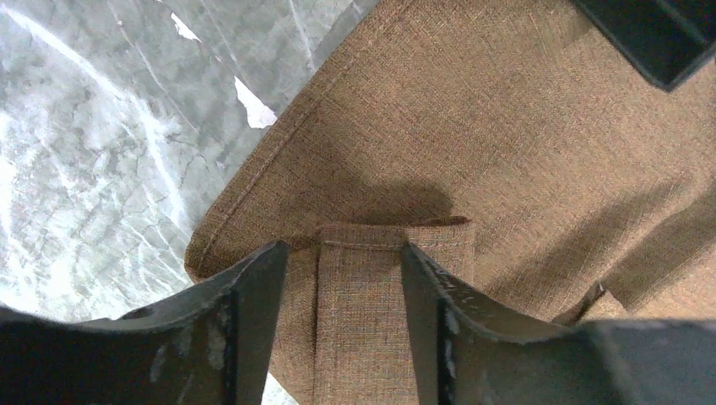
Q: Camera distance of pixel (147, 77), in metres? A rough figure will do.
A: Somewhere near 0.13m.
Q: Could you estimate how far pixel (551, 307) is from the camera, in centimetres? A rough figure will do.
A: Maybe 19cm.
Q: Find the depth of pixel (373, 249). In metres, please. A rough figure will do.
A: Estimated at 0.15m.
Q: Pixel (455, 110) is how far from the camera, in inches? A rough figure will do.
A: About 7in.
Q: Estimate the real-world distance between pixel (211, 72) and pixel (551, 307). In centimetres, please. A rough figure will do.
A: Approximately 20cm.
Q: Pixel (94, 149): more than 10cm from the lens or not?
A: yes
